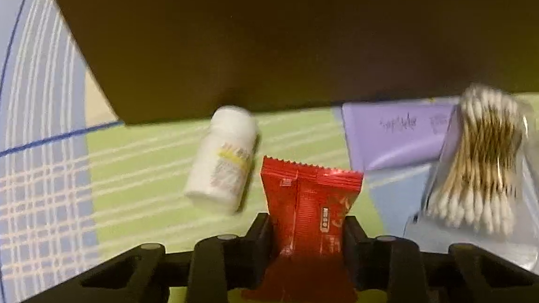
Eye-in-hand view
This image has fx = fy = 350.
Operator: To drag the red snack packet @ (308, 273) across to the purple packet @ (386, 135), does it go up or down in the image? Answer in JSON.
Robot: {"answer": "up"}
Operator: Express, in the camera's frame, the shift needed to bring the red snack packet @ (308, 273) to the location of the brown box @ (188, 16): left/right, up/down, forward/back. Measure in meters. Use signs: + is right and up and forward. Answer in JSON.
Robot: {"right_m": -0.045, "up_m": 0.100, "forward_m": -0.016}
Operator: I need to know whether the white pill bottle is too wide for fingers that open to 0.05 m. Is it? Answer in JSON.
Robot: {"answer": false}
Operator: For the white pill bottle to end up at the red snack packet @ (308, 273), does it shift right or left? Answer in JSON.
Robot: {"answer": "right"}
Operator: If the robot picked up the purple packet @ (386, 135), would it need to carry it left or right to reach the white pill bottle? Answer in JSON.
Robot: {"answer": "left"}
